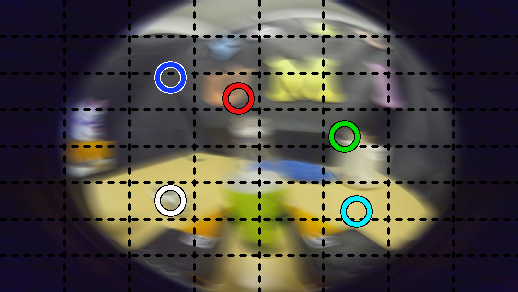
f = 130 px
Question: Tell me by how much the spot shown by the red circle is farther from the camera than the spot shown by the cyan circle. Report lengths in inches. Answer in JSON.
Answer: {"estimate_in": 18.8}

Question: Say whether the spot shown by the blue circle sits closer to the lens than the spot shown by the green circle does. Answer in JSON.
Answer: {"estimate": false}

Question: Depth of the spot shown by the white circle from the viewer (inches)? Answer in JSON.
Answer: {"estimate_in": 7.4}

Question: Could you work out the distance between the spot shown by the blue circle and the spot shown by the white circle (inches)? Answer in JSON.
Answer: {"estimate_in": 42.0}

